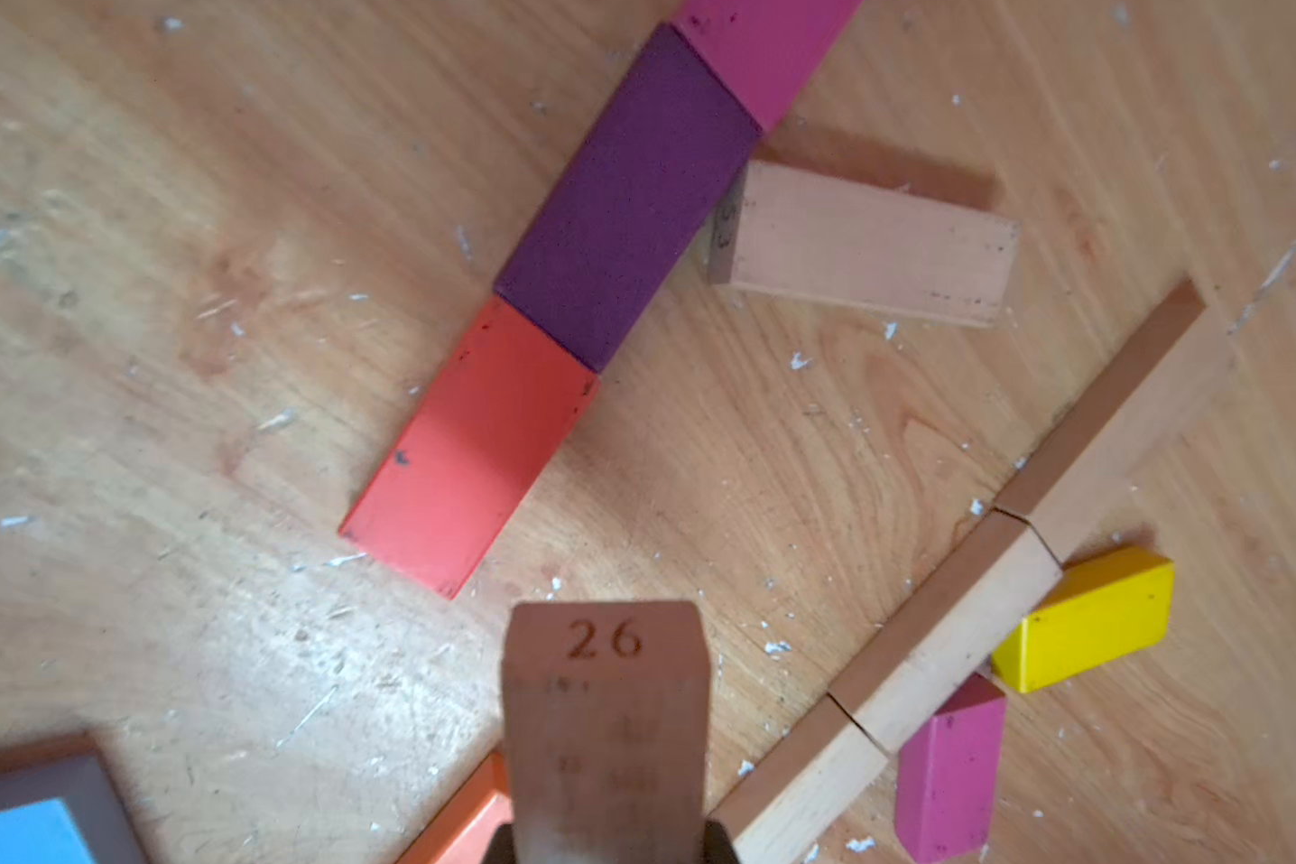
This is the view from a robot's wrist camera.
The red block located at (468, 454) is approximately 0.029 m in width.
The red block located at (468, 454) appears at a camera distance of 0.135 m.
The distance between the lens and the purple block located at (628, 204) is 0.128 m.
